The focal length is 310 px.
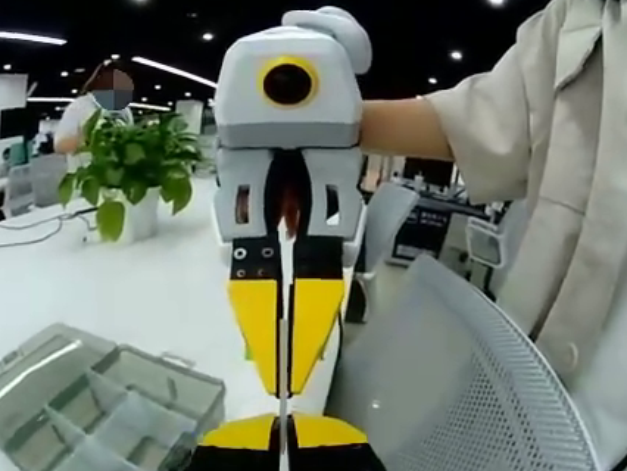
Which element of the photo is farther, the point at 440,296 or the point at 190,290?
the point at 190,290

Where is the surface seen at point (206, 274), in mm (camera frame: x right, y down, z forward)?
(-192, 68, 534)

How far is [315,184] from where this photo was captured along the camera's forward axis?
15.9cm

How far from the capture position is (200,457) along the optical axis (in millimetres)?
65

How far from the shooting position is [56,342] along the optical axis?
235 mm

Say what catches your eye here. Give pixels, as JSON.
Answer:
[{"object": "mesh chair", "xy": [495, 427]}]

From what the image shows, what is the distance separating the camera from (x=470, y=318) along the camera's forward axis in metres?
0.21

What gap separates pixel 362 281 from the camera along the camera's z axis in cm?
115.7

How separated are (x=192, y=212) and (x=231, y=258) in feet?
3.10

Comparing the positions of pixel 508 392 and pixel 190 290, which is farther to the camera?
pixel 190 290

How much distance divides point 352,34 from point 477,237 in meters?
2.13

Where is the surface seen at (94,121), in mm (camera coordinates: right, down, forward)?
(-506, -296, 574)

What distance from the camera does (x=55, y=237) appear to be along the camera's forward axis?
0.60 m

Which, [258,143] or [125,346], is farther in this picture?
[125,346]

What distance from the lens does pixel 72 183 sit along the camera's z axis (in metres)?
0.52

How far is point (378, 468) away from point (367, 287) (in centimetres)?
112.7

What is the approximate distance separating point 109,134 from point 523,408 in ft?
2.63

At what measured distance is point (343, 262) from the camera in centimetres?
14.4
